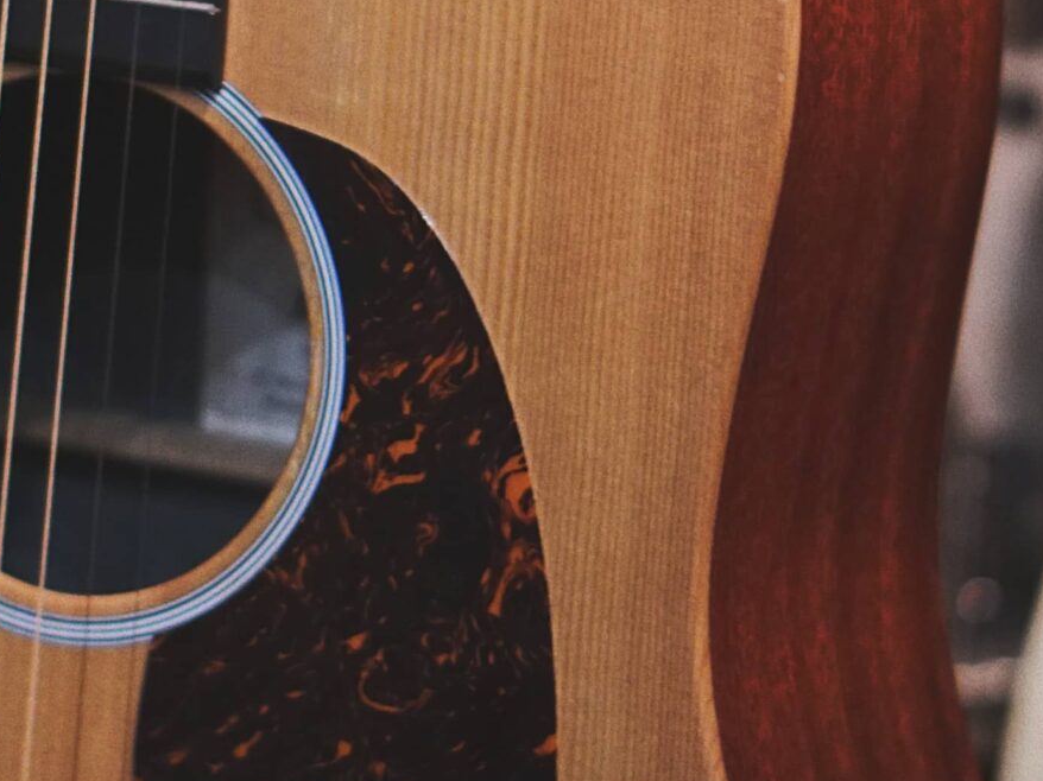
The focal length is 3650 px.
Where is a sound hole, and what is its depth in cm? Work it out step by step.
Location: (82, 334)
Opposite edges: (27, 72), (143, 589)
Span in the image = sqrt((143 - 27)**2 + (589 - 72)**2) = 530 px
Physical span ~ 10.9 cm
Depth = focal length * physical span / span in the image = 3650 * 10.9 / 530 = 75.1 cm
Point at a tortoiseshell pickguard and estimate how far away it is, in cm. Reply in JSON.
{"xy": [371, 677], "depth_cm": 71.6}
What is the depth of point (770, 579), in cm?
72.1
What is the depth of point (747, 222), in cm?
69.2
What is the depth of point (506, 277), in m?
0.705
